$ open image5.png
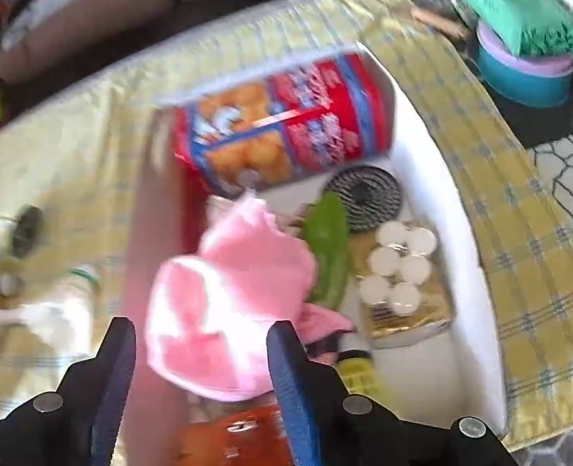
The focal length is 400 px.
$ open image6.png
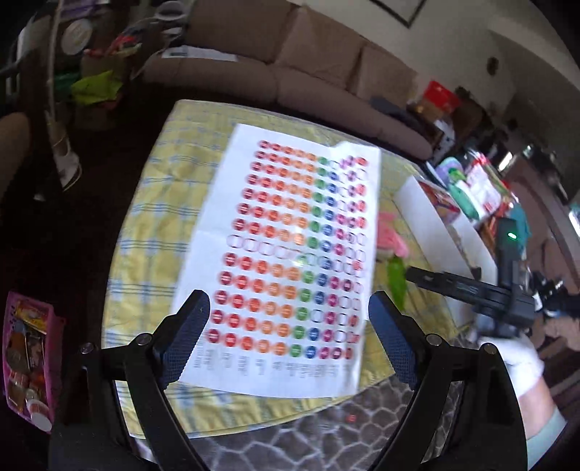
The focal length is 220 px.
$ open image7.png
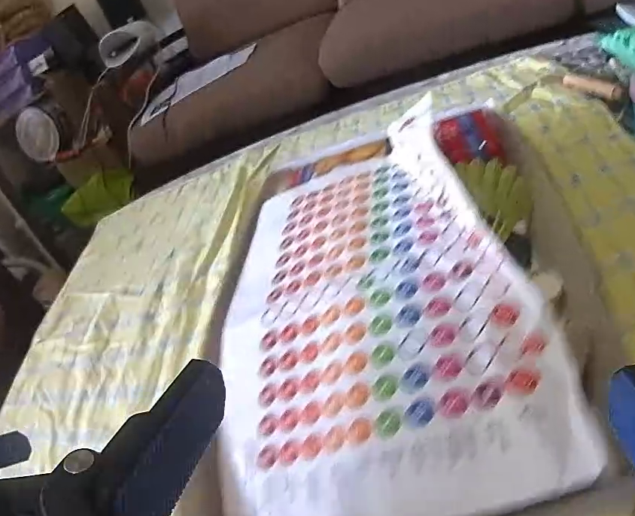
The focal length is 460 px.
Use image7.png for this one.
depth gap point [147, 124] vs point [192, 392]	109.5 centimeters
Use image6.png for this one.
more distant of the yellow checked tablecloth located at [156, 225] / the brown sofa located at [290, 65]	the brown sofa
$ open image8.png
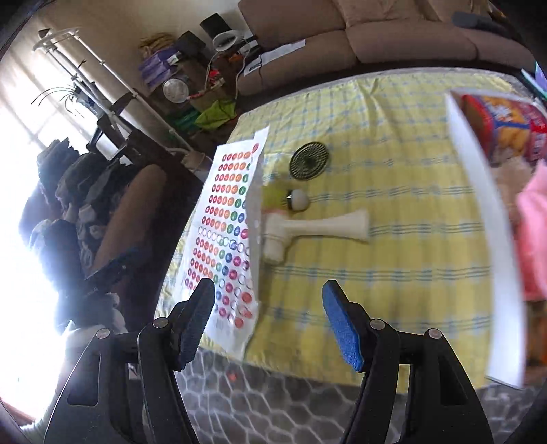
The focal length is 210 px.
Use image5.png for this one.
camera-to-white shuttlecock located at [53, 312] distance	33.2 centimeters
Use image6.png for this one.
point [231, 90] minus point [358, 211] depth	57.0 centimeters
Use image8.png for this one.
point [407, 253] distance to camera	16.6 centimeters
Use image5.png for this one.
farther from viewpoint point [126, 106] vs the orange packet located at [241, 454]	point [126, 106]
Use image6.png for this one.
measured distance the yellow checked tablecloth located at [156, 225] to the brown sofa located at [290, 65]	137.3 centimeters
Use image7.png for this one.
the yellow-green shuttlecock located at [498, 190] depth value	25.5 centimeters
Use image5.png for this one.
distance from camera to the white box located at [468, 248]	20.1 centimeters
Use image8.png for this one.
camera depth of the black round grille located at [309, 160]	28.8 centimeters
